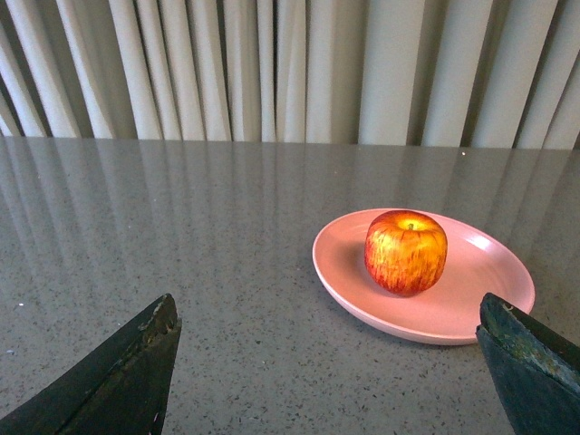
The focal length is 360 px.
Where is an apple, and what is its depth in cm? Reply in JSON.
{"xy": [406, 251], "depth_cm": 29.0}
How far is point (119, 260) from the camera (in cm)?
37.8
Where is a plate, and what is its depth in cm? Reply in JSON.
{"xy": [480, 272], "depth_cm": 35.4}
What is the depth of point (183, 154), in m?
0.672
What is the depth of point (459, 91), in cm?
67.0
